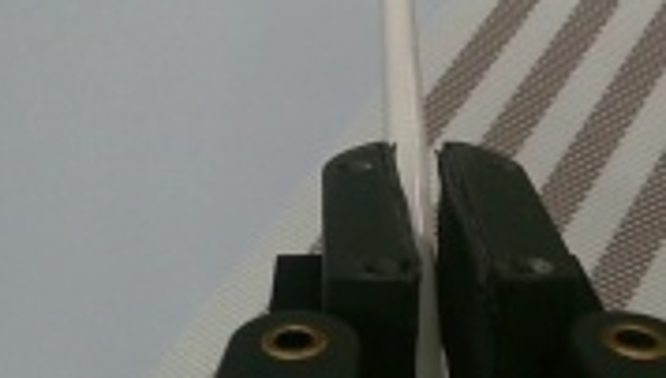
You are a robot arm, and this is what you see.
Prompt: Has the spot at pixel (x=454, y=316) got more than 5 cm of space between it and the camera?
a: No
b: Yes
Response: b

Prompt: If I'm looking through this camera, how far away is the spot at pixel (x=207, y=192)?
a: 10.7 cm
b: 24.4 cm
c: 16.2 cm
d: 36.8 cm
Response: b

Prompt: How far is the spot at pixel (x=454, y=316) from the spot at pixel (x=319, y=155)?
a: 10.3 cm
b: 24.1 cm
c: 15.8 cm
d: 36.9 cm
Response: c

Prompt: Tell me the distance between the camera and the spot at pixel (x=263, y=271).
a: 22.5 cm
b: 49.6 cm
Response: a

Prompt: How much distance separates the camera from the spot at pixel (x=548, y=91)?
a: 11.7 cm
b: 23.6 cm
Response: b

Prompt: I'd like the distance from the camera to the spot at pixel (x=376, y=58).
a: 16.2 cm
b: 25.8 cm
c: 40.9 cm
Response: b

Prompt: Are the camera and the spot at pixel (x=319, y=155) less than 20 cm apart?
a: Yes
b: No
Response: b

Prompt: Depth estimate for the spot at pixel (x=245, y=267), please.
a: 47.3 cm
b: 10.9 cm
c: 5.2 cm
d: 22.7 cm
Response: d

